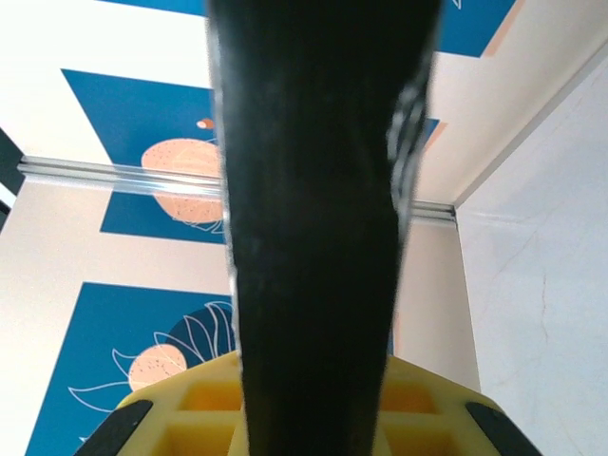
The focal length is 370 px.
Work out whether the spot at [221, 260] or the spot at [500, 127] is the more distant one.

Between the spot at [221, 260] and the spot at [500, 127], the one lying at greater depth is the spot at [221, 260].

Which is nearer to us in this shot, the spot at [411, 378] or the spot at [197, 41]?

Between the spot at [411, 378] and the spot at [197, 41], the one that comes first in depth is the spot at [411, 378].

What distance is the spot at [117, 107] from the camera at, in meters?

From the lens, the spot at [117, 107] is about 0.643 m away.

Range to the spot at [495, 362], in meters?

In camera coordinates, the spot at [495, 362] has a depth of 0.609 m.

